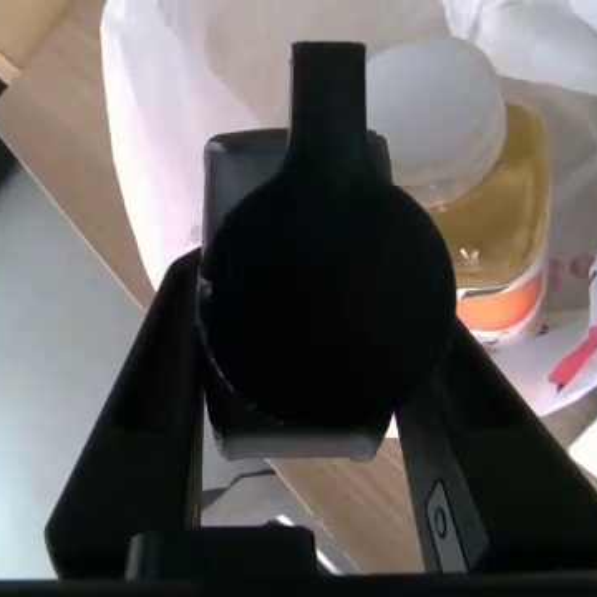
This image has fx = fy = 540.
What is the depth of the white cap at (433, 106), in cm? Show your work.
True span: about 3.9 cm
Endpoints: (417, 44), (458, 196)
Span in pixels = sqrt((458 - 417)^2 + (196 - 44)^2) = 157 px
Distance = focal length * true span / span in pixels = 540 * 3.9 / 157 = 13.4 cm
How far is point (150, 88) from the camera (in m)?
0.267
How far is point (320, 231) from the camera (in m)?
0.071
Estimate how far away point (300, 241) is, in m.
0.071
